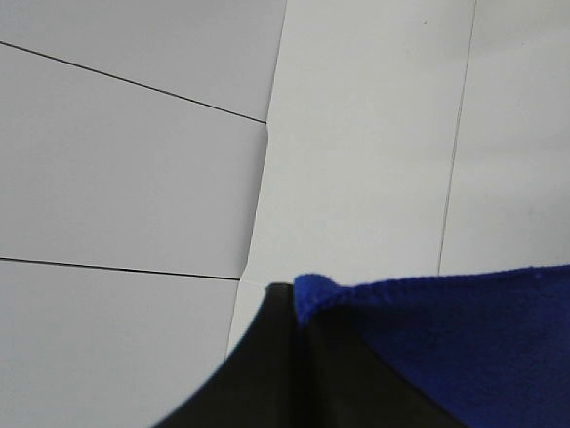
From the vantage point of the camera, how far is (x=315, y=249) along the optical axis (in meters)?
0.960

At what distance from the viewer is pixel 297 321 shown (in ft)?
0.334

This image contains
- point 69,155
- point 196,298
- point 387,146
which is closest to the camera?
point 387,146

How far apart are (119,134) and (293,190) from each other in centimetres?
38.6

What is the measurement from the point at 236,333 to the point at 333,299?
109.2cm

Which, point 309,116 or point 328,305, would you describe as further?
point 309,116

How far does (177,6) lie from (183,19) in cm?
2.9

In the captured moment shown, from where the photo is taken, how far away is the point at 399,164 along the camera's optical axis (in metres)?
0.800

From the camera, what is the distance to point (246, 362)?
83mm

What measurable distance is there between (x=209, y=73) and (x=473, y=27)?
61.4 centimetres

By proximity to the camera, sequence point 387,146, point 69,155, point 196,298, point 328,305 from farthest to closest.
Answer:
point 196,298 → point 69,155 → point 387,146 → point 328,305

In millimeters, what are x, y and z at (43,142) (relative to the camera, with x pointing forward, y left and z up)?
(937, 464, 139)

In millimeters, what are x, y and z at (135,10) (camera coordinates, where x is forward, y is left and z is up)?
(1017, 318, 432)

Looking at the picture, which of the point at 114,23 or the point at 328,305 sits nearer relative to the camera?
the point at 328,305

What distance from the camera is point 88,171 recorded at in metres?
0.984

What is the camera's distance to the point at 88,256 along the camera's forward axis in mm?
991

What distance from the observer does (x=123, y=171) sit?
1.022 metres

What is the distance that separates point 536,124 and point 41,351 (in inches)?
36.73

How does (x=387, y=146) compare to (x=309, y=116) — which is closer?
(x=387, y=146)

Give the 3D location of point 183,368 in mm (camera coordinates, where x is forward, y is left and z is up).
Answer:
(1108, 228, -345)

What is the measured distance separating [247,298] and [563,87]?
2.594 ft

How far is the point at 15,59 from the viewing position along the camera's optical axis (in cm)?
90.2

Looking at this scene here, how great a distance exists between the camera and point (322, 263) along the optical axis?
936mm
